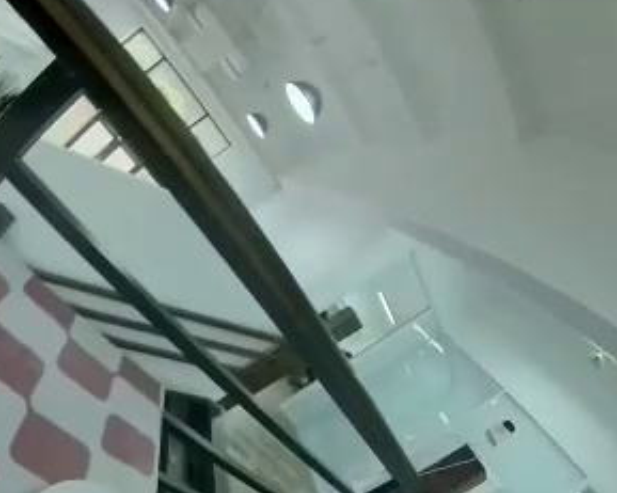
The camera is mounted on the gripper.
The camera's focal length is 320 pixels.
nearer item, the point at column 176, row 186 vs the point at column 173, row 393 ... The point at column 176, row 186
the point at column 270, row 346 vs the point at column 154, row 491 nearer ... The point at column 154, row 491
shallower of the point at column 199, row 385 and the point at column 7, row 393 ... The point at column 7, row 393
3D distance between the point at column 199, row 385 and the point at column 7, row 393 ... 2.3 m
